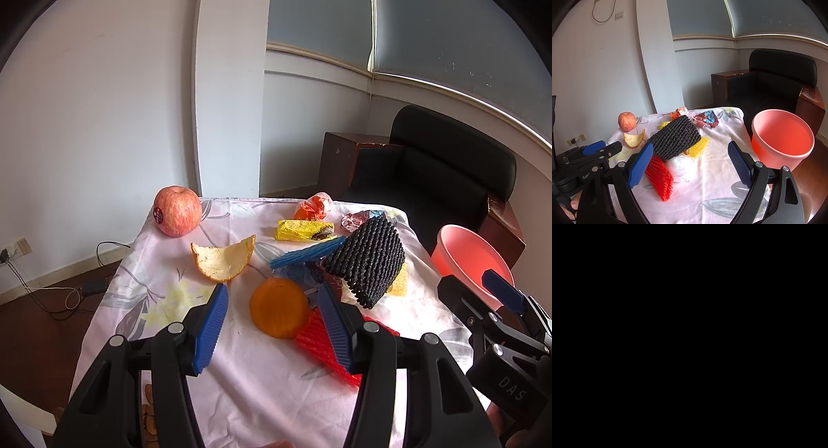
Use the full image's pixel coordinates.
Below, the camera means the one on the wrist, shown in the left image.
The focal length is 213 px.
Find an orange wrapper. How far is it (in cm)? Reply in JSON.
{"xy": [314, 207], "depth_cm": 34.4}
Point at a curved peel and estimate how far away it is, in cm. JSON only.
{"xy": [225, 260], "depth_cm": 28.5}
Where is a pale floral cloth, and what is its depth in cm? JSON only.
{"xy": [165, 293], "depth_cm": 23.6}
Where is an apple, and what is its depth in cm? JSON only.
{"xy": [178, 211], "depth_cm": 29.2}
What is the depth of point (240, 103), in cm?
70.1
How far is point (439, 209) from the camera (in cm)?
77.0
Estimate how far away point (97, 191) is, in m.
0.663
